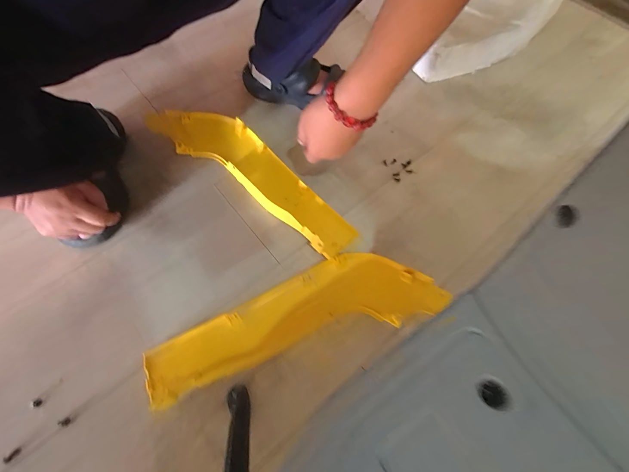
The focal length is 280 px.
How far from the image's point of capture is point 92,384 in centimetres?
38.9

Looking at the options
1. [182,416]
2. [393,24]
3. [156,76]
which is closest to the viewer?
[393,24]

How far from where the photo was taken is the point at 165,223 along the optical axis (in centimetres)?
49.3

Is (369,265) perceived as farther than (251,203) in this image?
No

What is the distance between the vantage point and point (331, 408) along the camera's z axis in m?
0.398

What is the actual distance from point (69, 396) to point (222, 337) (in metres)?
0.212

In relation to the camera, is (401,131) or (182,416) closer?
(182,416)

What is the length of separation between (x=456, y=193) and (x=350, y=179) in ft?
0.655

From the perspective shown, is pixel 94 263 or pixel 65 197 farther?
pixel 94 263

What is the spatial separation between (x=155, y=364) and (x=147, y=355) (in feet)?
0.071

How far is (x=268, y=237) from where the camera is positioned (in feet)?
1.607

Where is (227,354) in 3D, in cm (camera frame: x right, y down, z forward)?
(-12.2, 16.6, 39.6)

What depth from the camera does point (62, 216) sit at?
0.398 m

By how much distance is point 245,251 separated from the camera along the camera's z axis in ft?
1.558

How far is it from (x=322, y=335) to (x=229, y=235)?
0.740ft

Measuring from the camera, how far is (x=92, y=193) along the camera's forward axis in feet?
1.388

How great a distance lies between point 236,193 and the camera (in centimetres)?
51.9

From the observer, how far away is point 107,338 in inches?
16.60

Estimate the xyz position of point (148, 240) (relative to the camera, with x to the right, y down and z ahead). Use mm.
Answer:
(-282, 8, 480)

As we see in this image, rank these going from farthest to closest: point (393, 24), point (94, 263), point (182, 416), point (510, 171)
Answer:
point (510, 171) > point (94, 263) > point (182, 416) > point (393, 24)

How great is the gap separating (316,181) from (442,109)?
338 mm

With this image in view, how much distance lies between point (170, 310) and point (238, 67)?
0.540 meters

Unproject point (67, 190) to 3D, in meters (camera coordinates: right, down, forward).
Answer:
(-0.348, -0.063, 0.398)
